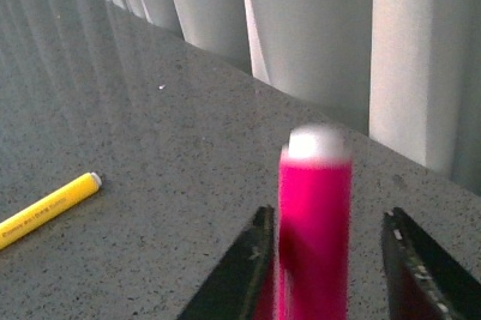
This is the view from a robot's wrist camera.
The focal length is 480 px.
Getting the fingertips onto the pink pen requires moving 1mm left, 16mm up and 1mm back.
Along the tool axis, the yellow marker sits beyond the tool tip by 179mm.
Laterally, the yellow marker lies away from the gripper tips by 187mm left.
